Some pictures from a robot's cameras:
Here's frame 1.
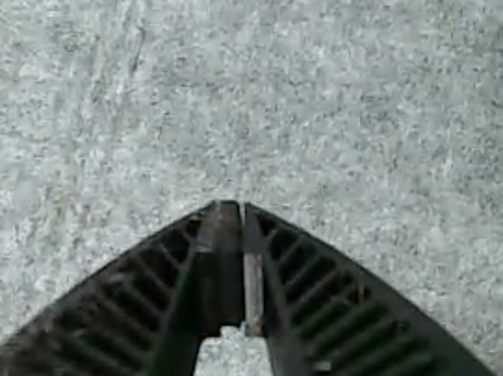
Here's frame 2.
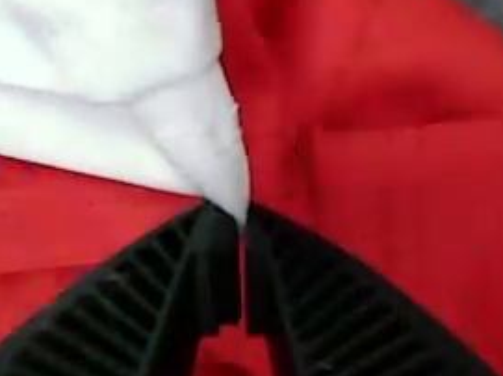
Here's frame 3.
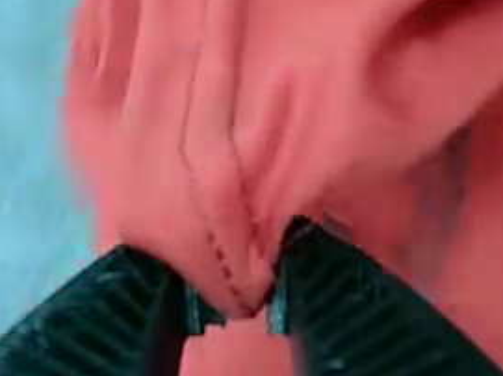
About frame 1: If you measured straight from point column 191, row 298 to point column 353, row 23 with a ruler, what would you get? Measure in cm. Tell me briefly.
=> Straight-line distance, point column 191, row 298 to point column 353, row 23: 14 cm.
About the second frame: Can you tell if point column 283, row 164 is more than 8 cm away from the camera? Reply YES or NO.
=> YES
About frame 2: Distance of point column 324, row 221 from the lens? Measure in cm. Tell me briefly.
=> The depth of point column 324, row 221 is 15 cm.
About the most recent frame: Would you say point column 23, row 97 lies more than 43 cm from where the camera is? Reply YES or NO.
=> NO
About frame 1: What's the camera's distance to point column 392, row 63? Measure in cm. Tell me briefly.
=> Point column 392, row 63 appears at a camera distance of 24 cm.
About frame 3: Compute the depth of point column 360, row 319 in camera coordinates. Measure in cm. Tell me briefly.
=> Along the camera's viewing axis, point column 360, row 319 is 10 cm out.
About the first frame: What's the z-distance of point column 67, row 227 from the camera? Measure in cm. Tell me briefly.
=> Point column 67, row 227 appears at a camera distance of 25 cm.
